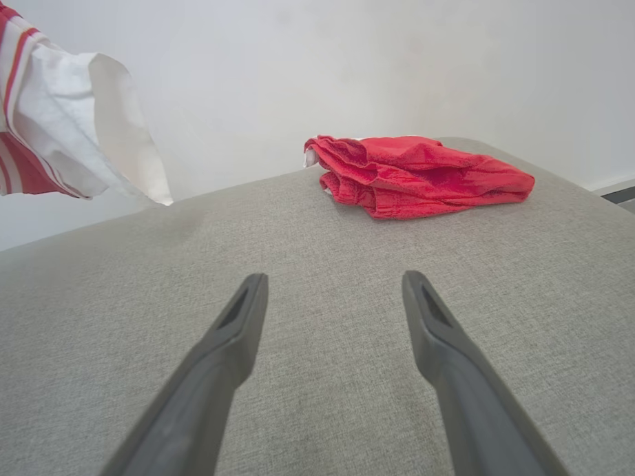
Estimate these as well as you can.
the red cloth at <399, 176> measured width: 0.066 meters
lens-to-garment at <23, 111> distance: 0.222 meters
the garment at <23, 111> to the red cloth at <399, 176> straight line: 0.276 meters
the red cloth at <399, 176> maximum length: 0.193 meters
